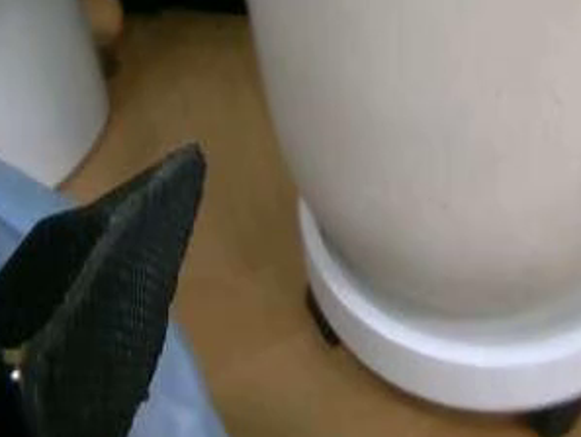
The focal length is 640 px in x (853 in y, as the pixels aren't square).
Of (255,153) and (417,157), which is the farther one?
(255,153)

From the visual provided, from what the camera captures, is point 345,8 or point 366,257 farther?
point 366,257

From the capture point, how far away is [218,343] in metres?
0.71

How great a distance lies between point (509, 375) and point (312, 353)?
0.24m

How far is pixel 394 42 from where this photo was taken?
376 mm

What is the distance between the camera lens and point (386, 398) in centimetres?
62.5

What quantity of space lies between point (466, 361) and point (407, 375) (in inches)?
2.17

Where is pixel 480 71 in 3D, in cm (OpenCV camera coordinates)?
(11.4, -6.5, 36.4)

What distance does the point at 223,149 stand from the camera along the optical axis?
3.030ft

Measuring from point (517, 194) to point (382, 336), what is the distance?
6.82 inches

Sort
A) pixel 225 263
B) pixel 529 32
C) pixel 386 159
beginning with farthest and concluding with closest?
pixel 225 263 → pixel 386 159 → pixel 529 32

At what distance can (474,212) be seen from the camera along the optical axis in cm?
42.1

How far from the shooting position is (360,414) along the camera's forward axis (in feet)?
2.04

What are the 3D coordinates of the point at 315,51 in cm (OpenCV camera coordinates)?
(1.8, -8.3, 42.3)

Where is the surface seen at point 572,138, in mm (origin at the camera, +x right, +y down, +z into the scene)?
(181, -38, 381)

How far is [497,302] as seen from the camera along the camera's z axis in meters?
0.47

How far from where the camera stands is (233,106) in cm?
98.9

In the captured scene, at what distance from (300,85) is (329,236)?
135 millimetres

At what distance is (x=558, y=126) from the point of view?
1.235 feet

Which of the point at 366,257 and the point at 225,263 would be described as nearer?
the point at 366,257

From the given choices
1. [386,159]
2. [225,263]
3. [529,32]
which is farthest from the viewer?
[225,263]

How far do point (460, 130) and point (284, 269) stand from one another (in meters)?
0.40

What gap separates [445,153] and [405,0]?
0.278 ft
